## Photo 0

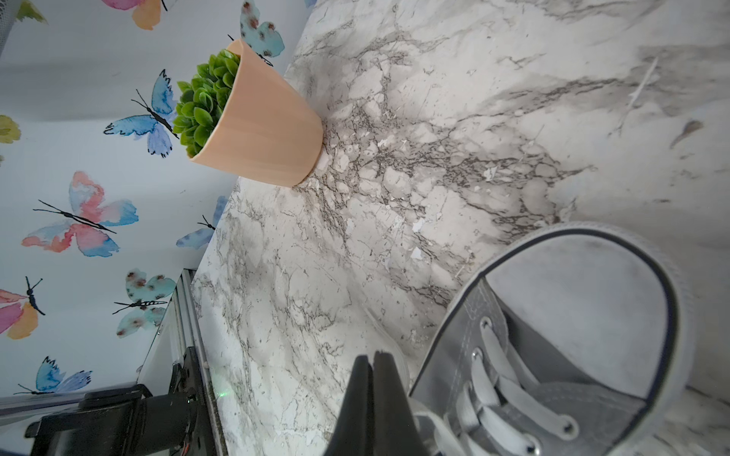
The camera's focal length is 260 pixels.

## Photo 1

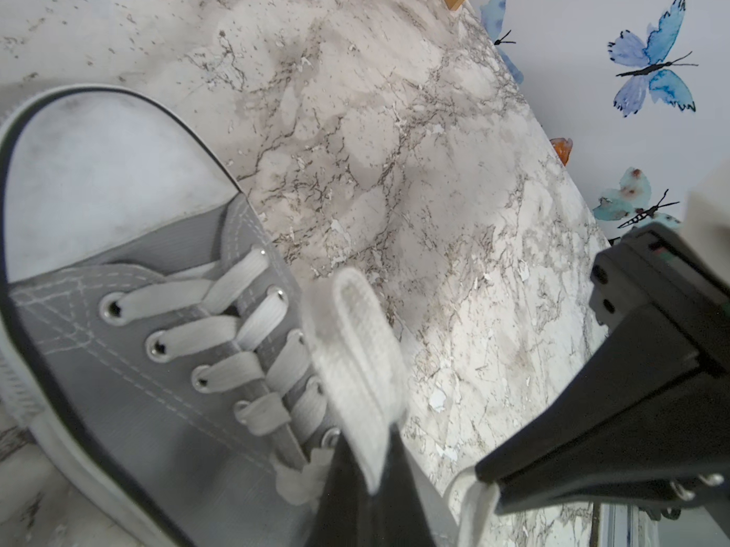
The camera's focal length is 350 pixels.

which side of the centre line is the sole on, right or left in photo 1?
Left
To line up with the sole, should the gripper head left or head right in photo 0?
Right
